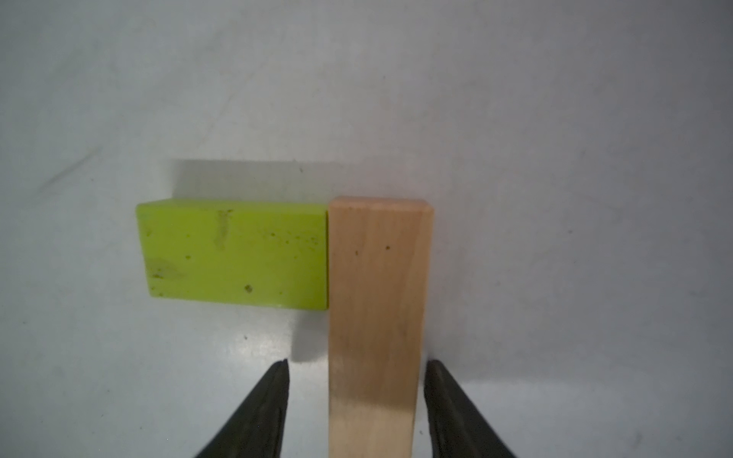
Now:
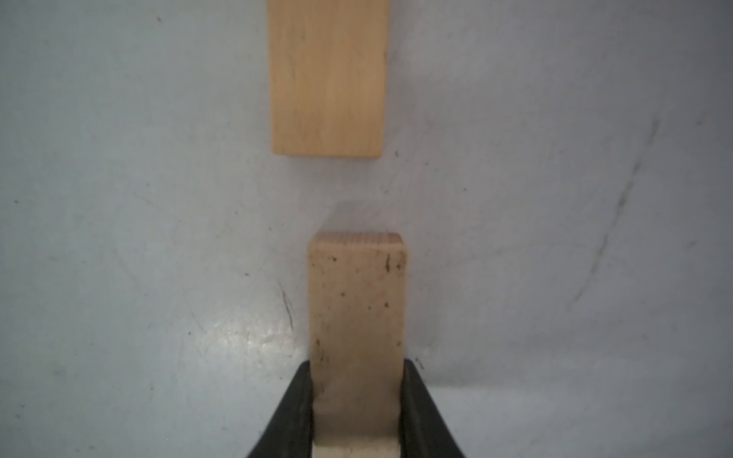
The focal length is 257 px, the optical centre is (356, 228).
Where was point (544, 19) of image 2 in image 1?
[539, 364]
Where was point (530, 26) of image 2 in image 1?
[527, 368]
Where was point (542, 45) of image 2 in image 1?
[537, 380]
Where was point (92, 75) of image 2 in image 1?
[199, 369]
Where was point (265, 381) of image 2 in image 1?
out of view
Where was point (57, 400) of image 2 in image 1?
out of view
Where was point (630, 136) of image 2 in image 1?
[613, 443]
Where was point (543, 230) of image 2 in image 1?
out of view
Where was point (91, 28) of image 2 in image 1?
[200, 344]
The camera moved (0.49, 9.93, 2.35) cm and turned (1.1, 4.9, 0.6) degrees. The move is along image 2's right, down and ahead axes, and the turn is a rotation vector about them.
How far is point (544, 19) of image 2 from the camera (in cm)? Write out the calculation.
Same point in image 1: (539, 364)
Lens distortion: small, but non-square pixels can throw off triangulation
Depth by eye ~ 7.0 cm
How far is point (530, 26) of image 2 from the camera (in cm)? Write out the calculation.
Same point in image 1: (527, 368)
Lens distortion: small, but non-square pixels can throw off triangulation
Depth by eye ~ 7.1 cm
